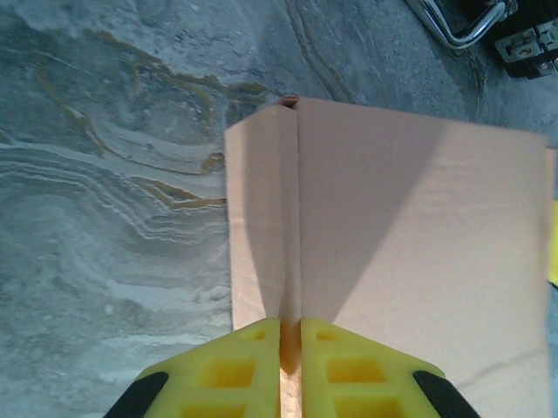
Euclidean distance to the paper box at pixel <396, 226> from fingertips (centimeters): 5
